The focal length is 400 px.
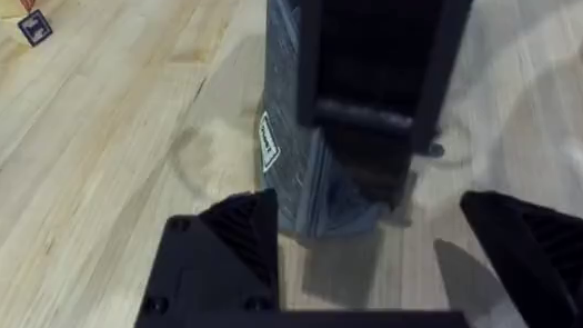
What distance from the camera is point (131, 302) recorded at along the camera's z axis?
0.248 metres

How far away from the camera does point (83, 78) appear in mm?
385

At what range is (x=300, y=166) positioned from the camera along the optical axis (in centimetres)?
22.8

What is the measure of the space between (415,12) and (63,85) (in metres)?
0.384

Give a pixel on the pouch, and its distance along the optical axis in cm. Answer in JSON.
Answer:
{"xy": [310, 165], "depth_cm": 22.0}

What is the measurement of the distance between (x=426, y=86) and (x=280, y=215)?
170 mm

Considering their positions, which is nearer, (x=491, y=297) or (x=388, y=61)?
(x=388, y=61)

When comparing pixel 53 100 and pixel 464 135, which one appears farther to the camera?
pixel 53 100

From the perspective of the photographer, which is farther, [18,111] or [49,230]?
[18,111]

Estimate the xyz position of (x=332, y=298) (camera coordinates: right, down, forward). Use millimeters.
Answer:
(24, 80, 242)

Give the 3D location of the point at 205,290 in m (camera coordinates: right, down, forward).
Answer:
(-0.031, 0.046, 0.145)

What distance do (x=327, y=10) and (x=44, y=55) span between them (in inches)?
16.55

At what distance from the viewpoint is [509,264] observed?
0.475 ft

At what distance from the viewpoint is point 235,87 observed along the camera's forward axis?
361mm

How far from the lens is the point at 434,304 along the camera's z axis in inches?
9.34

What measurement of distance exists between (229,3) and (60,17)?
195 mm

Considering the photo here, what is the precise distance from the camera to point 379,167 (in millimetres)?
121

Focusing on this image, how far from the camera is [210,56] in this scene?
1.280 feet
